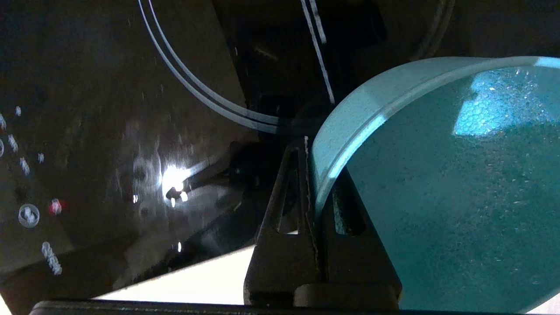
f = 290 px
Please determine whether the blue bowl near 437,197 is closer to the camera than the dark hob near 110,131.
yes
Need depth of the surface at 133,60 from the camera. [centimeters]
around 19.0 cm
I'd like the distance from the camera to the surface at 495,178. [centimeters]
around 15.4 cm
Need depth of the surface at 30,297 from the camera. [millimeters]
around 206 mm
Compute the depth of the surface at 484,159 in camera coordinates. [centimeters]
around 15.4 cm
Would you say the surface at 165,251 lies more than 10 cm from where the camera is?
yes
